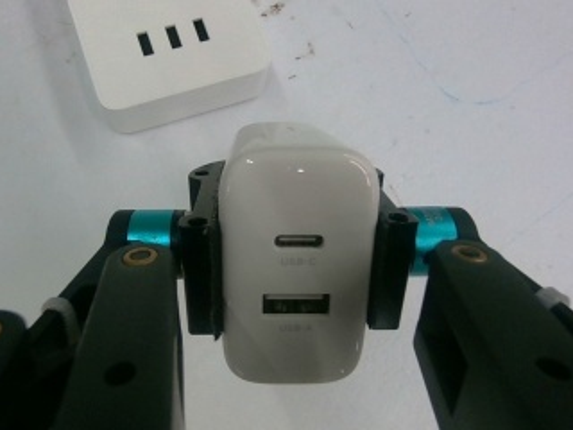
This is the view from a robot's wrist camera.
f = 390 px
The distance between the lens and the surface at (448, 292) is 7.2 cm.
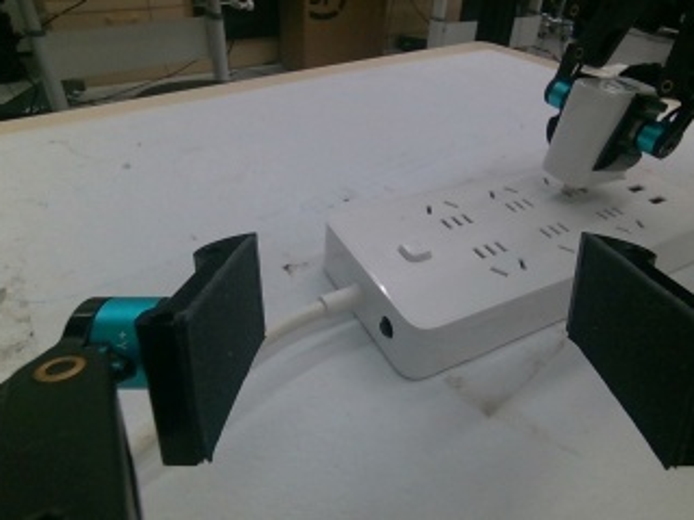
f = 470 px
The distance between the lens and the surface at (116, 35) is 167.3 cm.
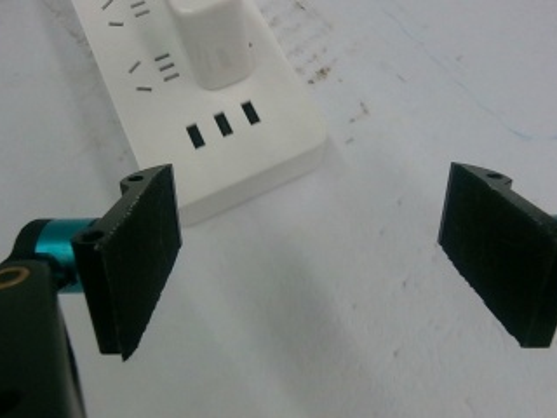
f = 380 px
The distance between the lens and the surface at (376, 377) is 17.5 cm.
